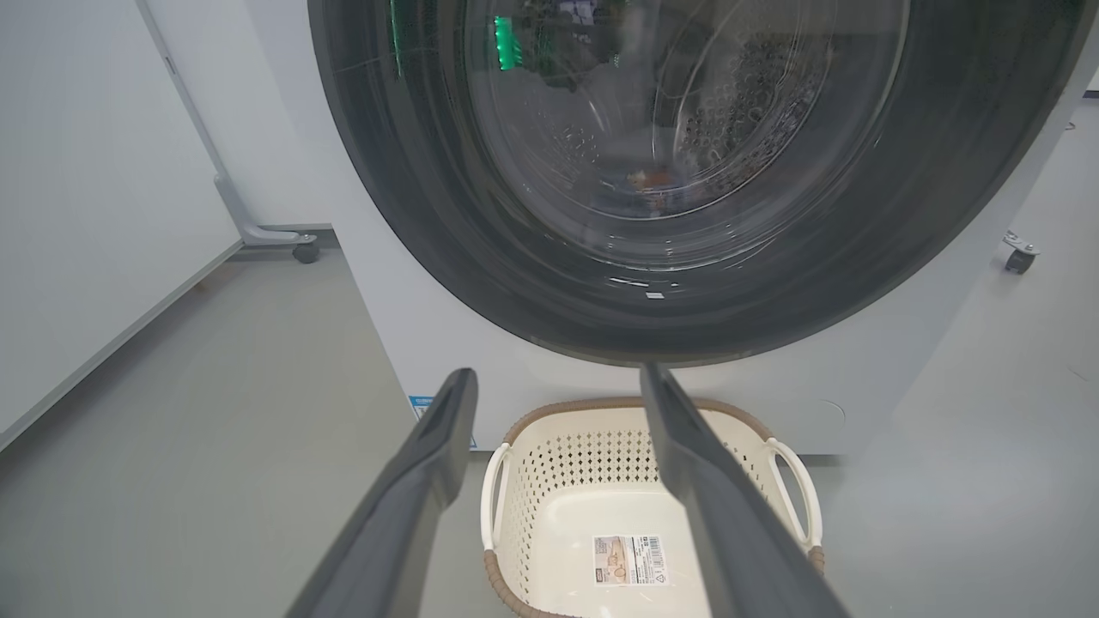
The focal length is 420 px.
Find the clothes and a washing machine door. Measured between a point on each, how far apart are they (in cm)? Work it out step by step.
Clothes: at (648, 180), depth ≈ 35.4 cm
Washing machine door: at (429, 215), depth ≈ 33.1 cm
Offset across the image ≈ 18.0 cm
Depth offset = 35.4 − 33.1 = 2.3 cm
Straight-line distance = √(offset across the image² + depth offset²) = √(18.0² + 2.3²) = 18.1 cm
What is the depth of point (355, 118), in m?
0.292
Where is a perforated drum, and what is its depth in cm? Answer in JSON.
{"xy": [755, 103], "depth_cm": 30.9}
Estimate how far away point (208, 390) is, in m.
0.698
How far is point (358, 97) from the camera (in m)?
0.283
